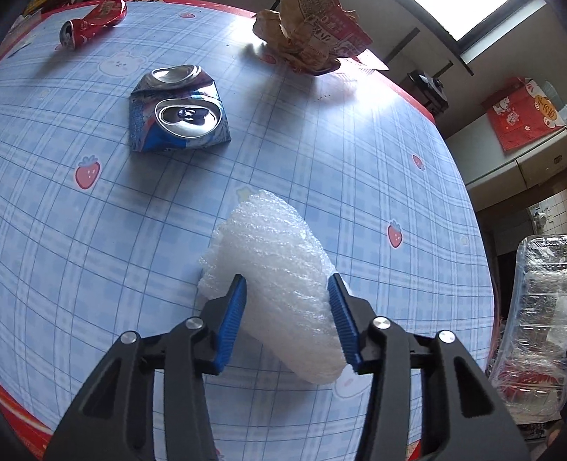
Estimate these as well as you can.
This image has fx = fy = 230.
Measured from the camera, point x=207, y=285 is 5 inches away.
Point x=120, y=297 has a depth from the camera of 5 inches.
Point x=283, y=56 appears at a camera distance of 9 inches.
